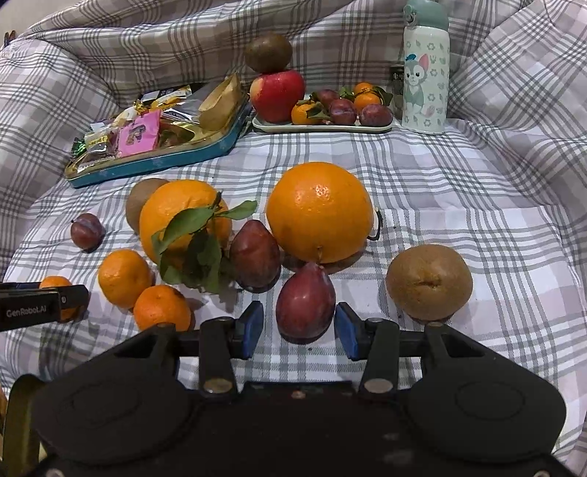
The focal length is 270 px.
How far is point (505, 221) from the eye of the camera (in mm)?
210

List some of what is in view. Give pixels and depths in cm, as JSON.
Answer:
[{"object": "apple", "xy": [277, 94], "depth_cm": 31.5}, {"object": "brown pear", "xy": [429, 282], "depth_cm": 13.3}, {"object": "white fruit tray", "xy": [322, 126], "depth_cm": 32.1}, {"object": "bottle", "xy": [425, 70], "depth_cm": 27.1}, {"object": "leafy orange", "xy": [183, 216], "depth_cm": 13.8}, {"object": "dark red pear", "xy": [305, 302], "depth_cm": 14.9}]

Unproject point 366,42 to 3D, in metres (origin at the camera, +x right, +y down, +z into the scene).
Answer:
(0.100, -0.301, 0.327)

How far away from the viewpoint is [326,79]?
0.39m

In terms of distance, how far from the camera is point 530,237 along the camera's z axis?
19.2 cm

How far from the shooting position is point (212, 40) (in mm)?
327

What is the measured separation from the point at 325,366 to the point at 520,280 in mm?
171

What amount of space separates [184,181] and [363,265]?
14.1 centimetres

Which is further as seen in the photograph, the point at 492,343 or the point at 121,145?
the point at 121,145

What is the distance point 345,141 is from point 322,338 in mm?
234

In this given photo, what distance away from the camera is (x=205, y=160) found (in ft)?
0.97

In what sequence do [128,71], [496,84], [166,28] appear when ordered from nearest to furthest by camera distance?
[496,84] < [166,28] < [128,71]

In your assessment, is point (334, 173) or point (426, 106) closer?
point (334, 173)

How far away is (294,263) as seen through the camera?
20.1 centimetres

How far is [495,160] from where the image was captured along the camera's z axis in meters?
0.27

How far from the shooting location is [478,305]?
0.16 metres

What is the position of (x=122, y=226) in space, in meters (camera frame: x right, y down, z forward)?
(-0.190, -0.015, 0.248)

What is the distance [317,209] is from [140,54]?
1.481 ft
